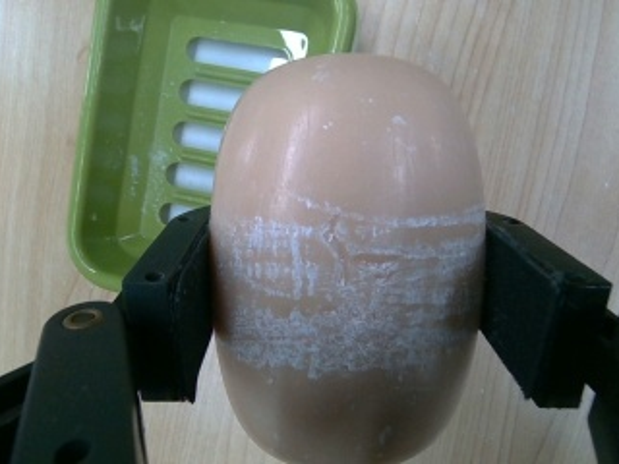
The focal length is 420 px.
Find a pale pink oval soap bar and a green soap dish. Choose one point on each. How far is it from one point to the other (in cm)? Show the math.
Pale pink oval soap bar: pixel (347, 225), depth ≈ 6.5 cm
Green soap dish: pixel (180, 51), depth ≈ 16.6 cm
Offset across the image ≈ 9.0 cm
Depth offset = 16.6 - 6.5 = 10.1 cm
Straight-line distance = √(offset across the image² + depth offset²) = √(9.0² + 10.1²) = 13.5 cm
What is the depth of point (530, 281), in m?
0.068
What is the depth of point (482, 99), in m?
0.165
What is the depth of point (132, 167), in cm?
16.9
